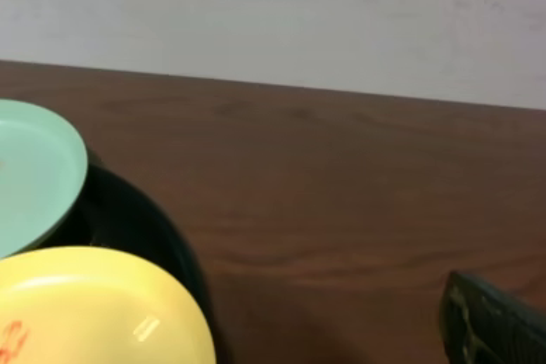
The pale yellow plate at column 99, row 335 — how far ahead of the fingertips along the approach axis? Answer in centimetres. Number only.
11.4
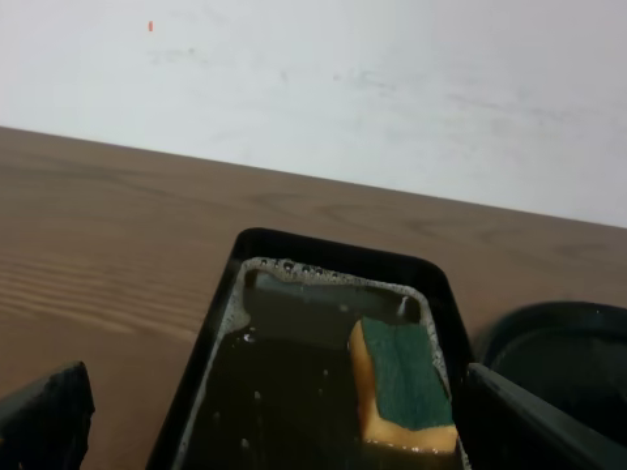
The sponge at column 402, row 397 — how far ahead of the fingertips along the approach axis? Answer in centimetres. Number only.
12.3
